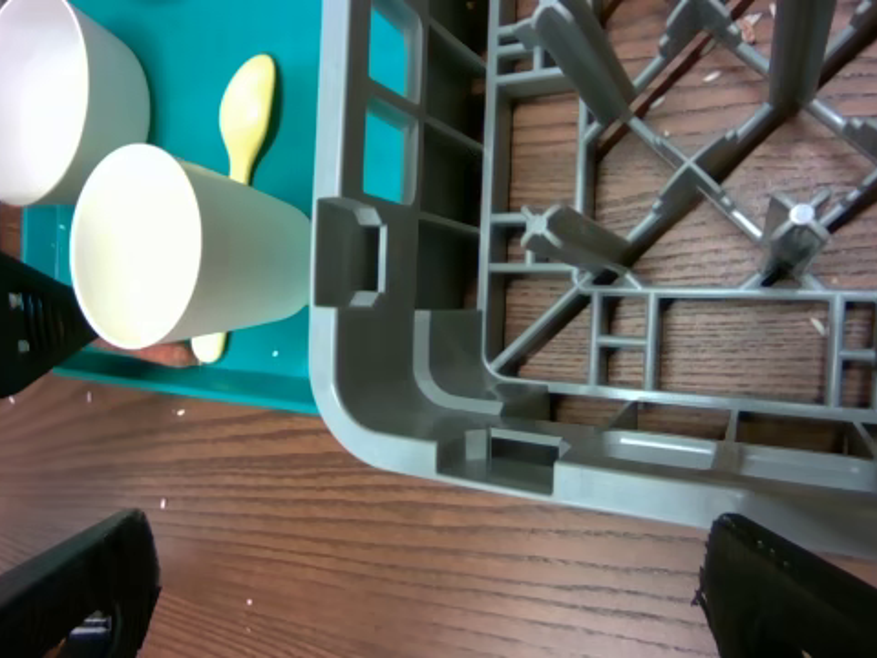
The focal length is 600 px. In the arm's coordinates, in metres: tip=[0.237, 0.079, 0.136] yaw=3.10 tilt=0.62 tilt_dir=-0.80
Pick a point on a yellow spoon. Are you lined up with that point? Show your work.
Yellow spoon: pixel (243, 116)
Where the gripper would land if lowered vertically: (526, 472)
Offset right in the image ≈ -0.176 m
Offset up in the image ≈ 0.135 m
Image right, in the arm's axes = (cos(yaw), sin(yaw)) = (cos(3.10), sin(3.10)) = (-0.999, 0.042)
Image up, in the arm's axes = (-sin(yaw), cos(yaw)) = (-0.042, -0.999)
Move = offset right × image right + offset up × image up = -0.176 × (-0.999, 0.042) + 0.135 × (-0.042, -0.999) = (0.170, -0.142) m
New position = tip + move = (0.237, 0.079) + (0.170, -0.142) = (0.407, -0.063) m
Distance to move = √(0.170² + (-0.142)²) = 0.222 m
Lined up (within 0.02 m)? 0.222 ≥ 0.02, so no
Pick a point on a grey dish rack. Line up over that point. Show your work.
Grey dish rack: pixel (430, 408)
Where the gripper would land if lowered vertically: (526, 472)
Offset right in the image ≈ -0.040 m
Offset up in the image ≈ 0.008 m
Image right, in the arm's axes = (cos(yaw), sin(yaw)) = (cos(3.10), sin(3.10)) = (-0.999, 0.042)
Image up, in the arm's axes = (-sin(yaw), cos(yaw)) = (-0.042, -0.999)
Move = offset right × image right + offset up × image up = -0.040 × (-0.999, 0.042) + 0.008 × (-0.042, -0.999) = (0.040, -0.010) m
New position = tip + move = (0.237, 0.079) + (0.040, -0.010) = (0.277, 0.069) m
Distance to move = √(0.040² + (-0.010)²) = 0.041 m
Lined up to begin with (within 0.02 m)? 0.041 ≥ 0.02, so no
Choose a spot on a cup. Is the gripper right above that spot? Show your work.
Cup: pixel (61, 88)
Where the gripper would land if lowered vertically: (526, 472)
Offset right in the image ≈ -0.306 m
Offset up in the image ≈ 0.166 m
Image right, in the arm's axes = (cos(yaw), sin(yaw)) = (cos(3.10), sin(3.10)) = (-0.999, 0.042)
Image up, in the arm's axes = (-sin(yaw), cos(yaw)) = (-0.042, -0.999)
Move = offset right × image right + offset up × image up = -0.306 × (-0.999, 0.042) + 0.166 × (-0.042, -0.999) = (0.299, -0.179) m
New position = tip + move = (0.237, 0.079) + (0.299, -0.179) = (0.536, -0.100) m
Distance to move = √(0.299² + (-0.179)²) = 0.348 m
Lined up (within 0.02 m)? 0.348 ≥ 0.02, so no
